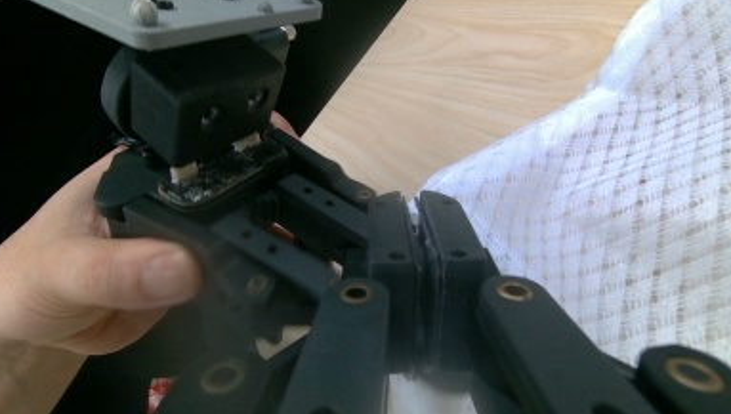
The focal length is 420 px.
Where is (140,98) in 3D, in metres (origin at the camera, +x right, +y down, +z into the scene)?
(-0.061, -0.030, 0.113)

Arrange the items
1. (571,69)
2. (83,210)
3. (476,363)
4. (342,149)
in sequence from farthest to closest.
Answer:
(342,149) > (571,69) > (83,210) > (476,363)

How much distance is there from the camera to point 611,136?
0.174m

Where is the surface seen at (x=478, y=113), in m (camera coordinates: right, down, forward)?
(0.069, -0.057, 0.252)

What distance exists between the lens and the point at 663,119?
16.4cm

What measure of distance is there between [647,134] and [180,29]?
0.173 metres

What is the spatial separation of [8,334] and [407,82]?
0.911 ft

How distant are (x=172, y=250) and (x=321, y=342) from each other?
0.242 ft

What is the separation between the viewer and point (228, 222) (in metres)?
0.119

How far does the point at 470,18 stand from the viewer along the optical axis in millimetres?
311

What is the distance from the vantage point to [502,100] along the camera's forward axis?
0.243 meters

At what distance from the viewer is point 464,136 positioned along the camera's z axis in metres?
0.251

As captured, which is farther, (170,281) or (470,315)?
(170,281)

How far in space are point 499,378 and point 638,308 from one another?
0.108 m

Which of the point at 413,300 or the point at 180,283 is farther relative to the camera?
the point at 180,283

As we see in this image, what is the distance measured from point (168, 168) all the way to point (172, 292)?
3.8 cm

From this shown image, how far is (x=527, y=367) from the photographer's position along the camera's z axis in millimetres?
51

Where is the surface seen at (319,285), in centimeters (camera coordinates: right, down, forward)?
(-1.2, 2.0, 10.7)

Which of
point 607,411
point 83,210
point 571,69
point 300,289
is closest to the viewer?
point 607,411

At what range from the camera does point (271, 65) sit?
0.412ft

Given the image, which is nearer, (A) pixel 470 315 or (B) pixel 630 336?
(A) pixel 470 315

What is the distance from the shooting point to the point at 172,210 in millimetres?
117

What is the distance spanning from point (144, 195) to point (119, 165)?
0.018 m
